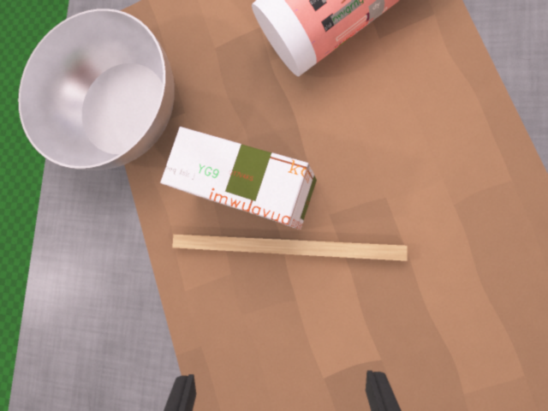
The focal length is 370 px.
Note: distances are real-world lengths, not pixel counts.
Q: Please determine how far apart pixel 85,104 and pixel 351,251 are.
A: Approximately 25.7 centimetres.
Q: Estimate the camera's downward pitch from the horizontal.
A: Approximately 76 deg.
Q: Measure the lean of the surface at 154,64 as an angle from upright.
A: Approximately 43 deg.
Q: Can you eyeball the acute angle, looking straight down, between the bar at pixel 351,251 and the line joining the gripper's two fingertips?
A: Approximately 4 deg.
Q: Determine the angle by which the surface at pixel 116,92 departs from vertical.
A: Approximately 90 deg.
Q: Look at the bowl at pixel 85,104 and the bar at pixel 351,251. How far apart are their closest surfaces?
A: Approximately 6.4 centimetres.
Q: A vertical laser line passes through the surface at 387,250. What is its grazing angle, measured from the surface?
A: Approximately 90 deg.
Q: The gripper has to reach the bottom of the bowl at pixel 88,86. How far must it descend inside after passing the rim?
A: Approximately 4.2 centimetres.
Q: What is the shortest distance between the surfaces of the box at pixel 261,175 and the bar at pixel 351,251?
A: Approximately 0.8 centimetres.
